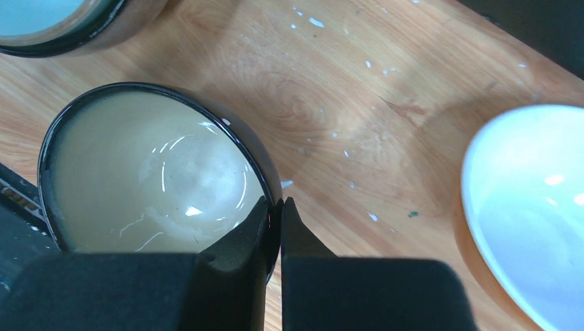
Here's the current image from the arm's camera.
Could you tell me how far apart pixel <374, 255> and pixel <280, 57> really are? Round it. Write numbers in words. Six inches
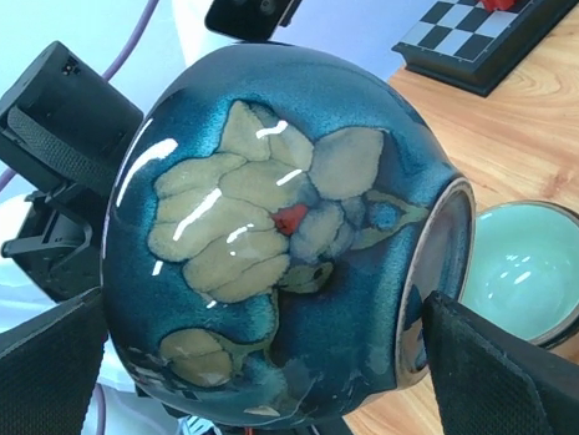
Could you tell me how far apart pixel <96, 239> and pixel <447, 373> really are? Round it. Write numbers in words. Ten inches
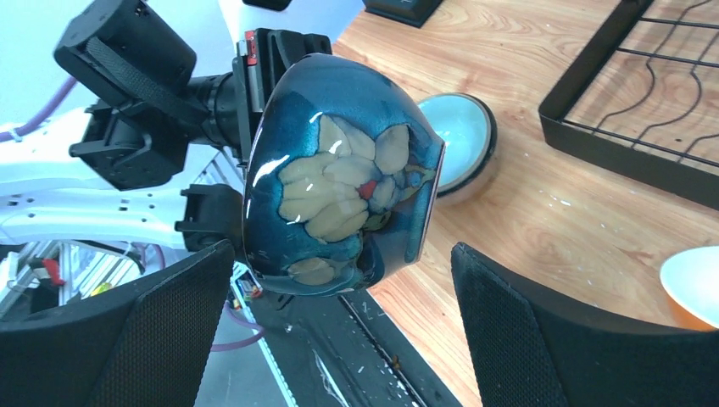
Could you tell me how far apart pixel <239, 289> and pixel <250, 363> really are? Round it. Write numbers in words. Five inches
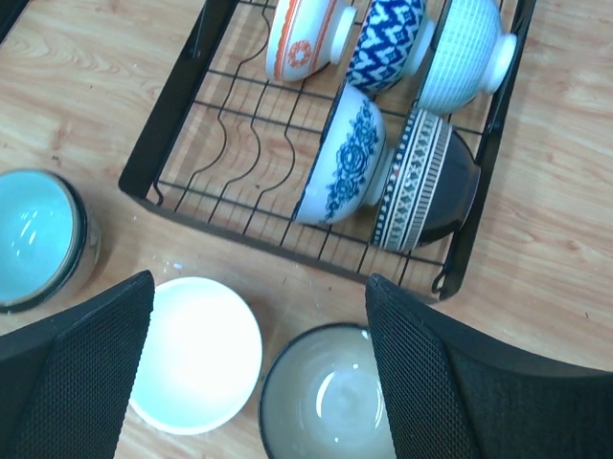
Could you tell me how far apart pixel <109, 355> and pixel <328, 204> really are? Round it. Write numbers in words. Eight inches
